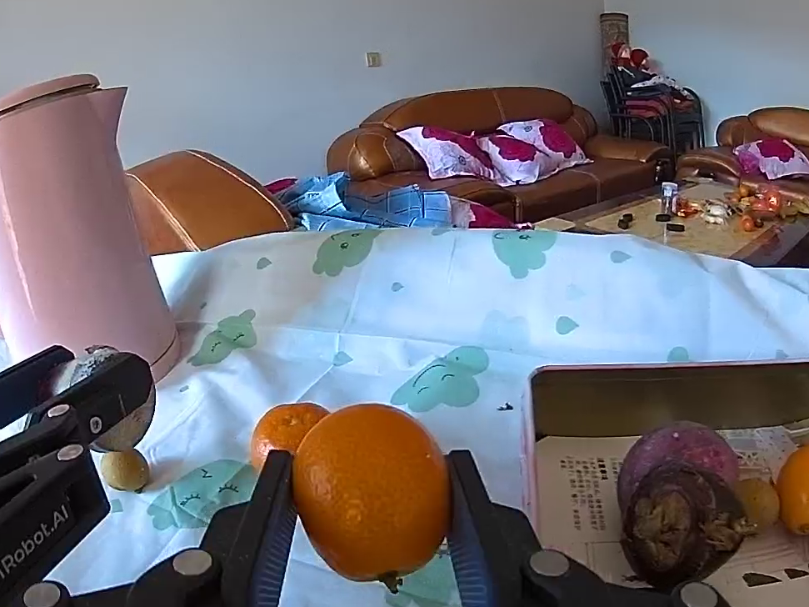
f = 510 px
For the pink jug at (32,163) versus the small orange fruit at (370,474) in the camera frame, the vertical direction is up.
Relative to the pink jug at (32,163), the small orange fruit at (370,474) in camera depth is closer.
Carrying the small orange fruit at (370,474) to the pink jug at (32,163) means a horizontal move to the left in the frame.
